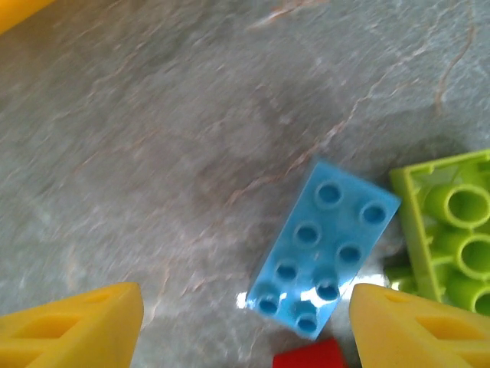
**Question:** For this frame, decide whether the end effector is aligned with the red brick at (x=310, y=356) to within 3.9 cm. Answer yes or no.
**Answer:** no

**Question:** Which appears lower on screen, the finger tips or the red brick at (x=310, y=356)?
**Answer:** the red brick at (x=310, y=356)

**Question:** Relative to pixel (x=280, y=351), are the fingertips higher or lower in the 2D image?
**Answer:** higher

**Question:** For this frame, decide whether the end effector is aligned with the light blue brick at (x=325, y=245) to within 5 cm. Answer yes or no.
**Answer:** yes

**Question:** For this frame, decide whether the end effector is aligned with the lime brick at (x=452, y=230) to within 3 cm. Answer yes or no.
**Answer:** no

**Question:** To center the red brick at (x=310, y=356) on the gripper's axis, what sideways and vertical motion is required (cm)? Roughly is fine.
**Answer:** 3 cm to the right and 6 cm down

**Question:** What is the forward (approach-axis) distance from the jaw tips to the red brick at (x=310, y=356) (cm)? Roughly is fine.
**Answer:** 2 cm

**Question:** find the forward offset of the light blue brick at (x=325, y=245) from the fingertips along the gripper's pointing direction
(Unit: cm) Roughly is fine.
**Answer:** 2 cm

